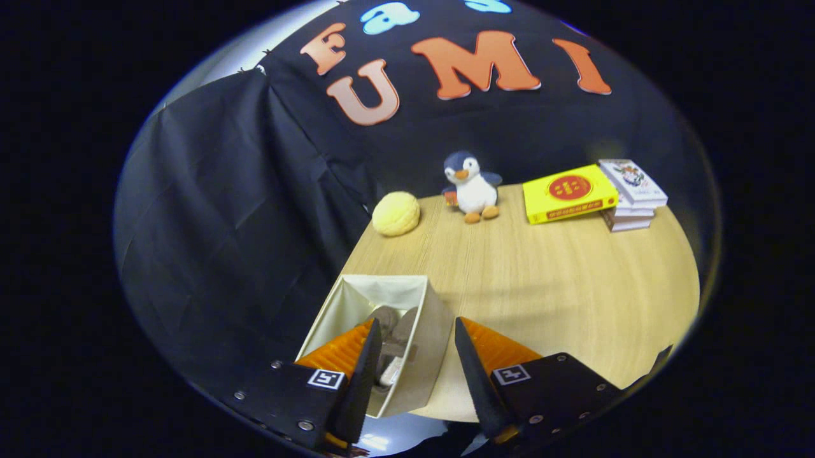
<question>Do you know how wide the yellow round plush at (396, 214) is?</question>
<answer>Approx. 15.3 centimetres.</answer>
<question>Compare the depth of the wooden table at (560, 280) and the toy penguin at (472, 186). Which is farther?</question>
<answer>The toy penguin.</answer>
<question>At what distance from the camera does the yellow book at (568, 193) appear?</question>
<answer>Approx. 42.9 centimetres.</answer>
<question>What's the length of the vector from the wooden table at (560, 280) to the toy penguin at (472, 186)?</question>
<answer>Approx. 36.1 centimetres.</answer>
